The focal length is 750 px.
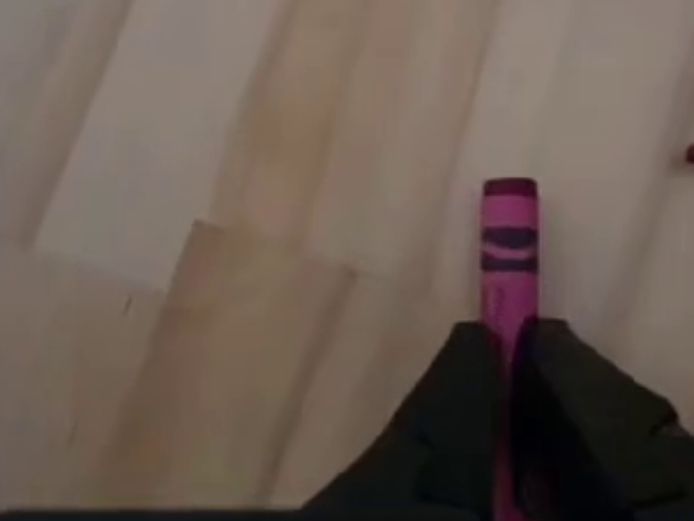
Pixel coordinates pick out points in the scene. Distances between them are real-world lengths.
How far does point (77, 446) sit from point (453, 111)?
7.3cm

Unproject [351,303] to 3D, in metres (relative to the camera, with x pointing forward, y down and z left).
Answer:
(0.110, 0.006, -0.001)

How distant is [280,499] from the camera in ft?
0.359

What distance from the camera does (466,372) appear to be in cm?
8.4

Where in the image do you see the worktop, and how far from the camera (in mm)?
(174, 86), 116 mm

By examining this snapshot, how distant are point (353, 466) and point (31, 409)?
67 mm

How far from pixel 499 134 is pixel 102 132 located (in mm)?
59

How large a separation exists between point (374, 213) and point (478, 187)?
1.6cm

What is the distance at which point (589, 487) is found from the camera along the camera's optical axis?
0.223 feet

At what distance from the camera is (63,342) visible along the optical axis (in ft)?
0.377

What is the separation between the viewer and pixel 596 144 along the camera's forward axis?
0.353 ft

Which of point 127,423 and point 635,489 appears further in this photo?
point 127,423

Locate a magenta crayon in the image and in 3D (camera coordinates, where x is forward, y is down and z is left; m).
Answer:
[508,247], at (0.098, -0.002, -0.022)

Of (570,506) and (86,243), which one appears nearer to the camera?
(570,506)

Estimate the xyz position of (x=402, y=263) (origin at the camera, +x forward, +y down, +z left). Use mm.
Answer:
(110, 0, -8)

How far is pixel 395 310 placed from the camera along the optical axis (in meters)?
0.109

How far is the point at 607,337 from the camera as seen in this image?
0.346ft

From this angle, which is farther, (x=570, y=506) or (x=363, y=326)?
(x=363, y=326)

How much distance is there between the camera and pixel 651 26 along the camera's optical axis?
0.354 ft
